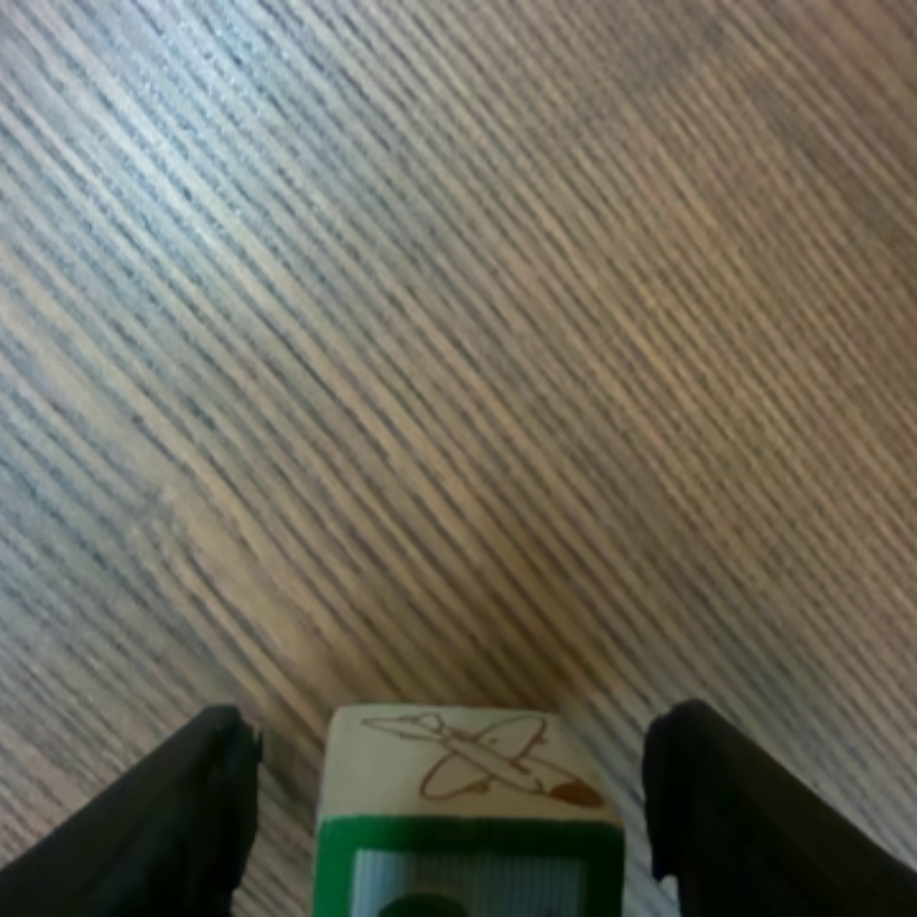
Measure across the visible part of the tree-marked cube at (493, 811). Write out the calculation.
Actual size ≈ 2.8 cm
Opposite edges: (319, 811), (612, 811)
Size in the image = 612 - 319 = 293 px
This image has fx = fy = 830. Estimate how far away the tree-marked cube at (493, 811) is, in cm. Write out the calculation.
Distance = focal length · actual size / size in the image = 830 · 2.8 / 293 = 7.9 cm
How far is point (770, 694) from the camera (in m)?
0.113
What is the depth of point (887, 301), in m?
0.112
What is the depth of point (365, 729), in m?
0.098
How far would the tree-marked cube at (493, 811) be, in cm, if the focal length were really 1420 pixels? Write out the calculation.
Distance = focal length · actual size / size in the image = 1420 · 2.8 / 293 = 13.6 cm
